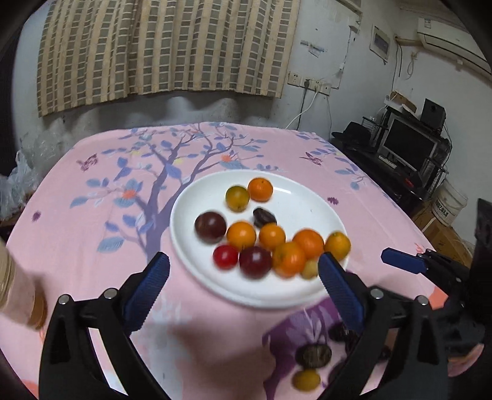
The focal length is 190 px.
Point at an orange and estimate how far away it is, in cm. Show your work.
Position in the image: (260, 189)
Endpoints: (247, 186), (272, 192)
Apparent span = sqrt((272 - 247)^2 + (192 - 186)^2) = 26 px
Actual span ≈ 4.4 cm
Depth = focal length * actual span / apparent span = 190 * 4.4 / 26 = 32.2 cm
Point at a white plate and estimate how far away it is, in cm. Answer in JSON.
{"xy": [296, 207], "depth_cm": 33.3}
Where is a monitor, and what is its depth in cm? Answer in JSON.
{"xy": [397, 142], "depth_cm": 105.7}
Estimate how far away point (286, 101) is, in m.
1.03
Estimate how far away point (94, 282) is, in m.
0.16
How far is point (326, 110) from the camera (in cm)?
112.4
